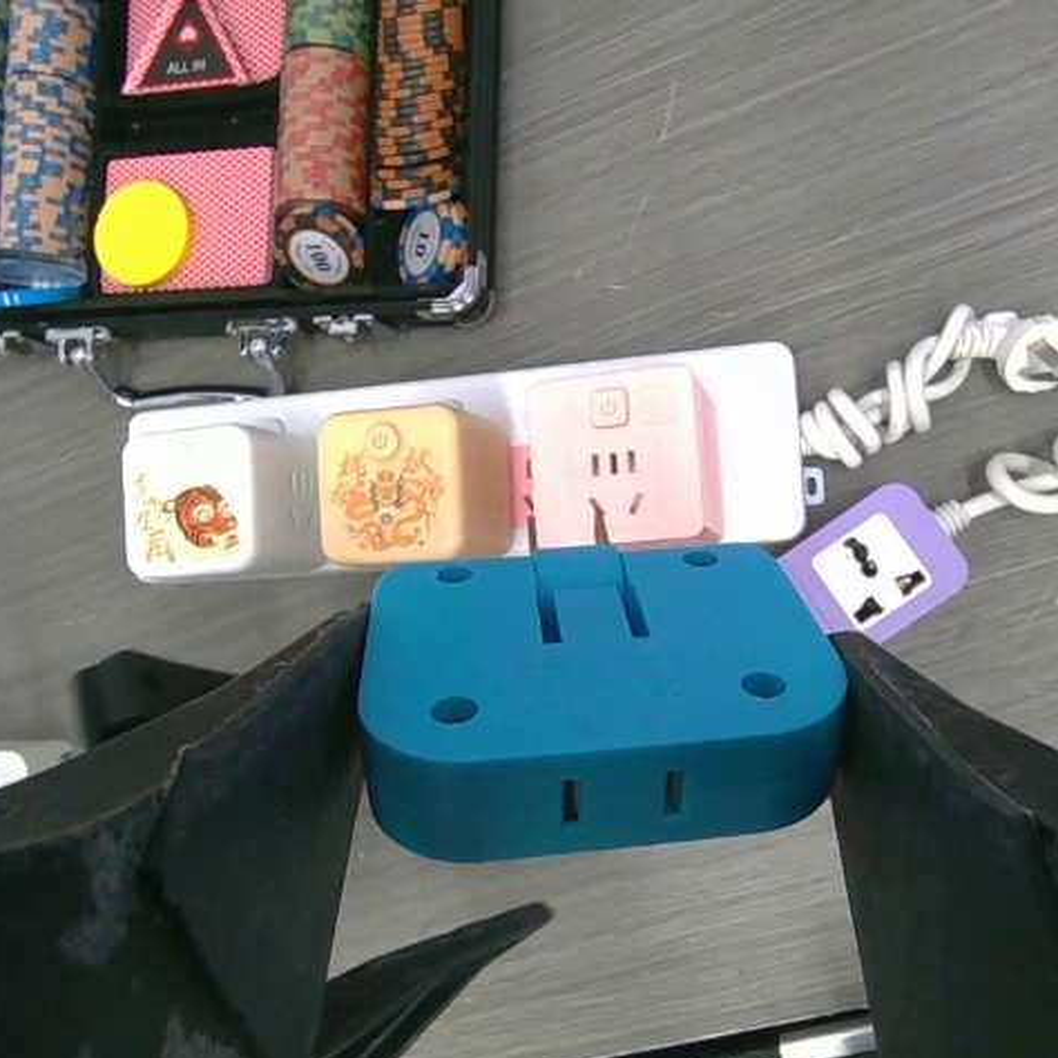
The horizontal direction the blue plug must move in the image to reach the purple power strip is right.
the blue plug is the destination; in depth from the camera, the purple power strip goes closer
